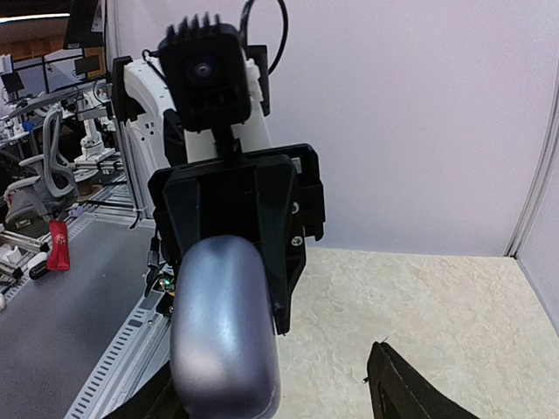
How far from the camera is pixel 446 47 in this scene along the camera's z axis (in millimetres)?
453

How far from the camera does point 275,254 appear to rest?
0.114 meters

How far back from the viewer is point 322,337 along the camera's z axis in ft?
1.493

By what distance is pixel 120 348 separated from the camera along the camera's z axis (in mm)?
415

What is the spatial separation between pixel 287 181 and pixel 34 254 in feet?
2.765

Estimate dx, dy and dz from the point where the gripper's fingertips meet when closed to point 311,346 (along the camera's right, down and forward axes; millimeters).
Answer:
(48, 169, 346)

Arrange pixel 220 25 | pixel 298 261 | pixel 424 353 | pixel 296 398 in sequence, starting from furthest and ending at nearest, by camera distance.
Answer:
pixel 424 353 > pixel 296 398 > pixel 298 261 > pixel 220 25

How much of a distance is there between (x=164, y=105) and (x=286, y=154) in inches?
8.93

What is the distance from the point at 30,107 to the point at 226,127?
75.3 centimetres

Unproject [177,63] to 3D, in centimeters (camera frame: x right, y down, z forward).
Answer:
(-4.3, -6.1, 10.9)

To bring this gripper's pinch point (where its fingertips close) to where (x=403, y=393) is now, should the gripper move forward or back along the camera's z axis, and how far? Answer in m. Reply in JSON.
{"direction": "back", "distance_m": 0.031}

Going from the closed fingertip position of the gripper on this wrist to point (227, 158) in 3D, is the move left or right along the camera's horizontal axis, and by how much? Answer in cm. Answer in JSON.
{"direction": "left", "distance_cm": 3.1}

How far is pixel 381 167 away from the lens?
602mm

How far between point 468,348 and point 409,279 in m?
0.196

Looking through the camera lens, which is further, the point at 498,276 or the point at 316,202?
the point at 498,276

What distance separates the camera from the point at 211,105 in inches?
5.01

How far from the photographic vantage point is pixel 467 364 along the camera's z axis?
37.4 cm

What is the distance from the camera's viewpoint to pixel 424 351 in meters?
0.411

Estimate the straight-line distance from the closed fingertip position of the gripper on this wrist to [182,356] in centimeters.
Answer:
3.9

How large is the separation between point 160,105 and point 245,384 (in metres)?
0.335

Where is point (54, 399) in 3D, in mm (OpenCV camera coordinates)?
(-357, 302, 307)

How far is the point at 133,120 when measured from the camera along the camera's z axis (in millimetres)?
425

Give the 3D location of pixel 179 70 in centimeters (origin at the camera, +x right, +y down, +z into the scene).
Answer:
(-4.3, -5.8, 11.2)

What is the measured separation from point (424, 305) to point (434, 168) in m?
0.286

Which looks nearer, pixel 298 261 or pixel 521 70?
pixel 298 261

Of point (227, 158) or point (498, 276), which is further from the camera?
point (498, 276)

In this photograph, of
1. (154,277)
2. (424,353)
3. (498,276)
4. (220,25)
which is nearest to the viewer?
(220,25)
